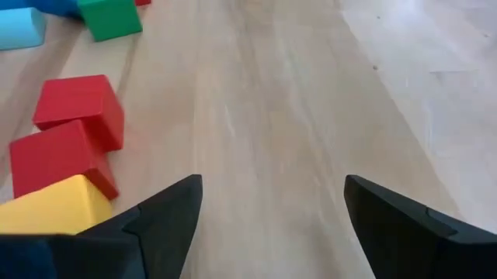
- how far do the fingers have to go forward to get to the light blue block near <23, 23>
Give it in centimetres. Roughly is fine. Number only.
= 10
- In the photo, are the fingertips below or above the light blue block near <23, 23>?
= below
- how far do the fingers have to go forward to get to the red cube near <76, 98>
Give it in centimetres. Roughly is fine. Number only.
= 3
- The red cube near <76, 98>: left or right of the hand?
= left
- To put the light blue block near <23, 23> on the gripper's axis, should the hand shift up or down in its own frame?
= up
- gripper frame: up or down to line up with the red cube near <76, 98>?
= up
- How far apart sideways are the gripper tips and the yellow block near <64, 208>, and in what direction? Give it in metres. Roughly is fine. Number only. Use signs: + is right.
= -0.08
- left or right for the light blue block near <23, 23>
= left
